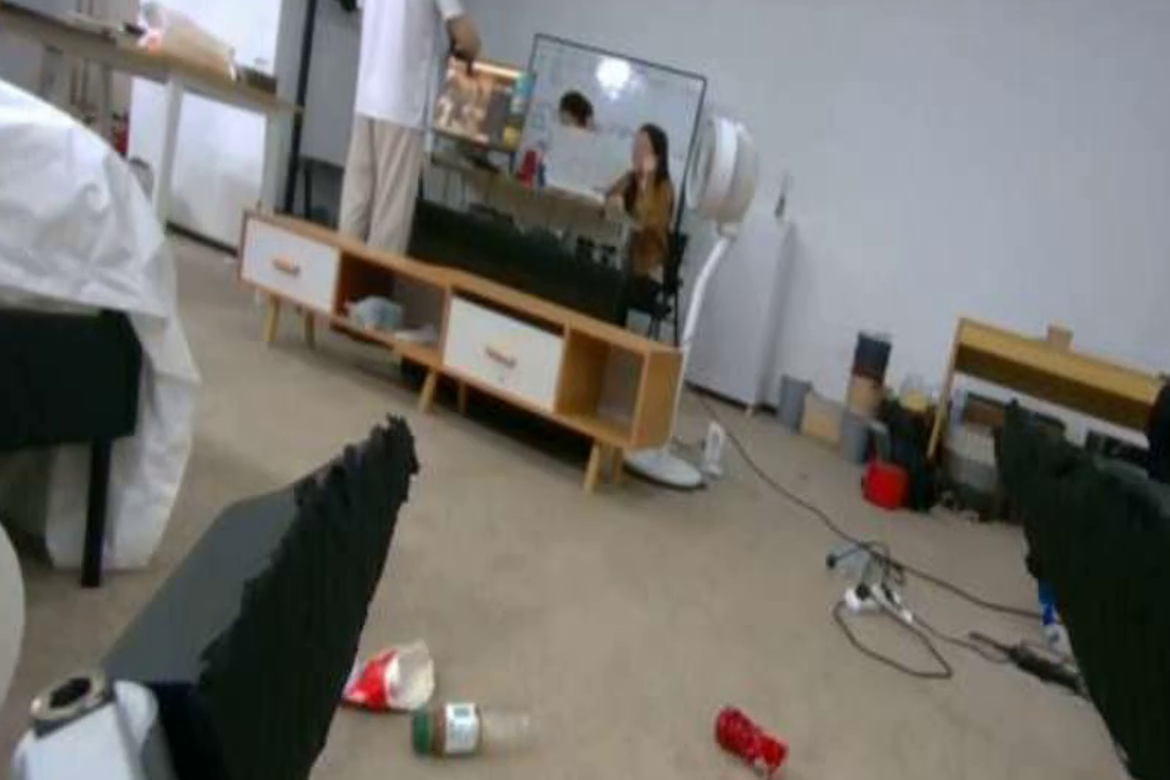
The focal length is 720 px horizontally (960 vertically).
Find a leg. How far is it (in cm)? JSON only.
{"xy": [99, 471], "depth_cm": 112.1}
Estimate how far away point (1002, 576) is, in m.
2.900
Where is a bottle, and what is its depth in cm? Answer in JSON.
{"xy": [454, 730], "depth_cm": 102.8}
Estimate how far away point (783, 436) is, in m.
4.535
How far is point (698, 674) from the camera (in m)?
1.478
